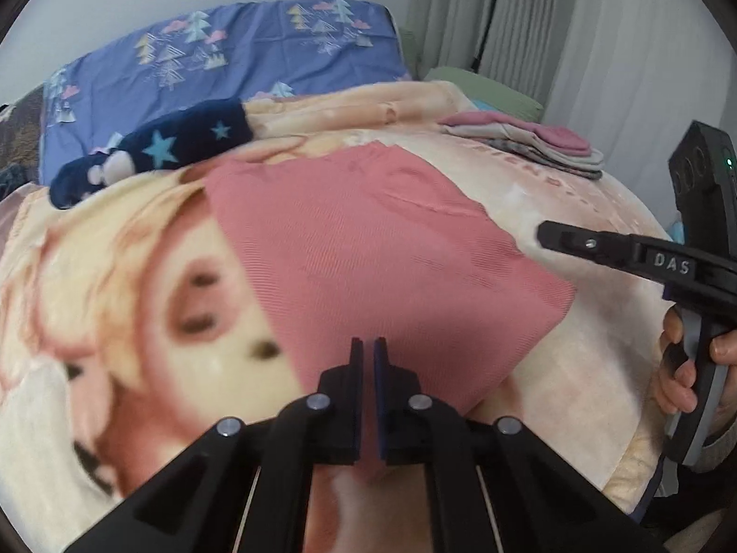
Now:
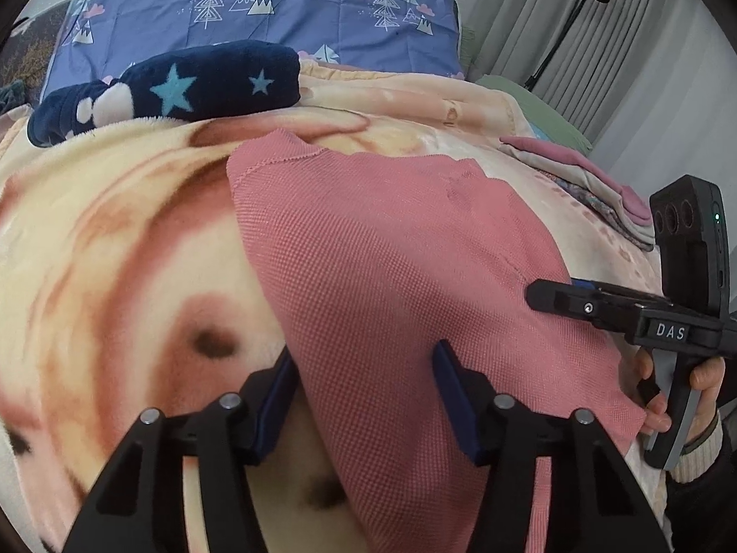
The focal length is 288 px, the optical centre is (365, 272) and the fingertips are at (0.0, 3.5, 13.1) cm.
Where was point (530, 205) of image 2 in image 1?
[434, 163]
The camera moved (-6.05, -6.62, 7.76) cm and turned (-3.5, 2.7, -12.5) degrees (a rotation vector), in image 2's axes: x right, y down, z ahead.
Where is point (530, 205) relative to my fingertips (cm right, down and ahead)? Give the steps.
Match in image 1: (434, 163)
Lens distortion: too large to triangulate
Estimated depth ≈ 25.4 cm
Right of the camera ≈ 16.9 cm
Down from the camera ≈ -6.8 cm
From the fingertips = (right, down, depth) - fingertips = (16.9, -6.8, 25.4) - (0.0, 3.5, 13.1) = (16.9, -10.3, 12.3) cm
Is that point where the fingertips would close? no
